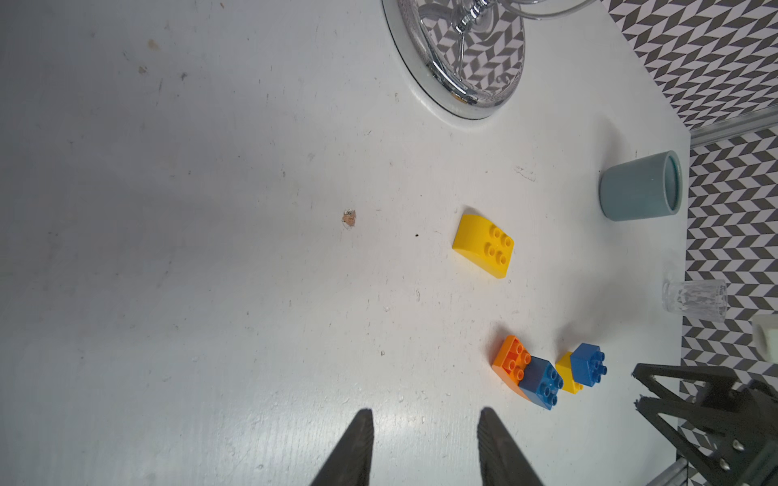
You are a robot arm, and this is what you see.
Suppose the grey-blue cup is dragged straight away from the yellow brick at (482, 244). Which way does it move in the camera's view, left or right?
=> right
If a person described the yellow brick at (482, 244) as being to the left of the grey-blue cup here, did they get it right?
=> yes
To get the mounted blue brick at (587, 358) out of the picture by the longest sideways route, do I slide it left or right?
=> left
